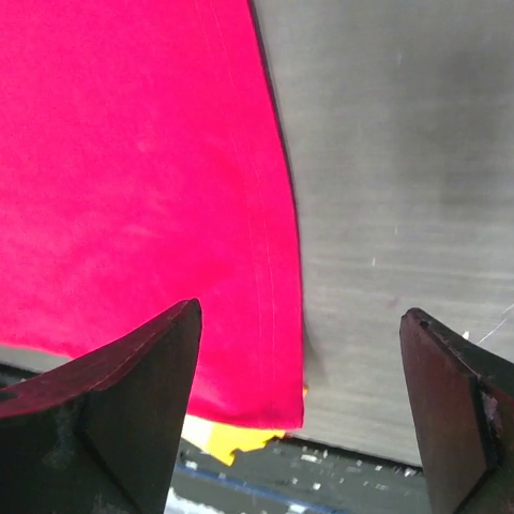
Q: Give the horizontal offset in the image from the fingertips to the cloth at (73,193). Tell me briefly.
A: Probably 0.130 metres left.
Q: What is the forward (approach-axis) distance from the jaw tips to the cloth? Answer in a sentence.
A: That'd be 0.111 metres.
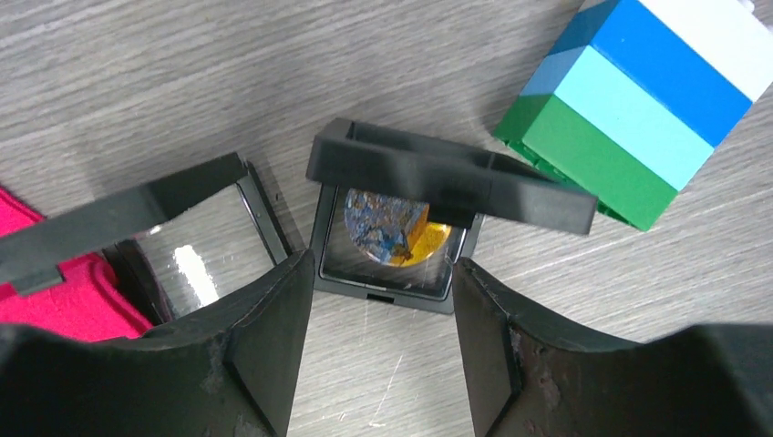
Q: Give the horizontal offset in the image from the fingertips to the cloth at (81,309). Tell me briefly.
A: Probably 0.113 metres left.
